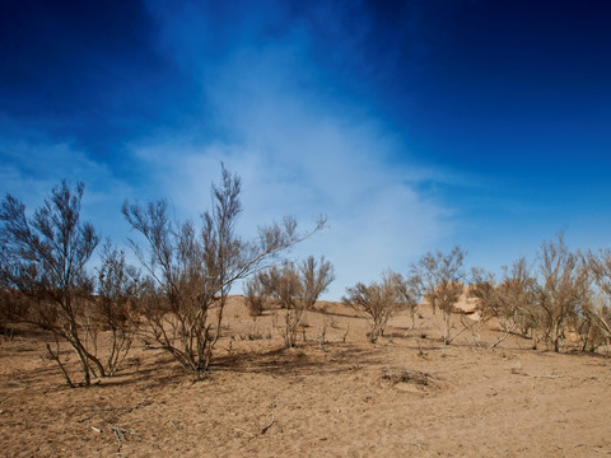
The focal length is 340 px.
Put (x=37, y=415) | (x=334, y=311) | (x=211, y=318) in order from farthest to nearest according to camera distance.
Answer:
(x=334, y=311) > (x=211, y=318) > (x=37, y=415)

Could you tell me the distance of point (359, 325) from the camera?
989 inches

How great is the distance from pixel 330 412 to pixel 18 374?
31.7 ft

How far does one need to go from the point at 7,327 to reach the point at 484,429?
77.2 feet

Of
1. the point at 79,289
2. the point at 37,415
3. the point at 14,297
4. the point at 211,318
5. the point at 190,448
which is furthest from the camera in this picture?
the point at 211,318

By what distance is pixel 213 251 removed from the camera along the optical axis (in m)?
9.42

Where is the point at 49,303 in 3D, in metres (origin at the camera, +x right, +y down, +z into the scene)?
(-6.53, 1.92, 8.96)

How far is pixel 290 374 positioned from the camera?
990 centimetres

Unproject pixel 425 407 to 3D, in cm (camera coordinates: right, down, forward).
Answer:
(252, 374, 691)

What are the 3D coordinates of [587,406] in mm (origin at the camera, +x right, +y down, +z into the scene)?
(5996, 3783, 6869)

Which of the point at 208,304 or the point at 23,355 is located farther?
the point at 23,355

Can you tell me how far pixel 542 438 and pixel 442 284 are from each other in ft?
40.7

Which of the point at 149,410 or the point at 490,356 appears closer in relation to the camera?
the point at 149,410

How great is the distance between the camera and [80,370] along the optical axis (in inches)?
423

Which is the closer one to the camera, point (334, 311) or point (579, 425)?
point (579, 425)

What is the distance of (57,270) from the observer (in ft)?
26.4

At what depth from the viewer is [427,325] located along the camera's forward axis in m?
27.3

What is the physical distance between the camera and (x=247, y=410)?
6891mm

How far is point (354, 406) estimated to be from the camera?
707 centimetres

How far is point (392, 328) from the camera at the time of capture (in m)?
23.5

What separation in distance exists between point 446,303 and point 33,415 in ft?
54.4

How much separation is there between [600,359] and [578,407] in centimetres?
851

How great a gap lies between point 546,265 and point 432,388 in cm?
935
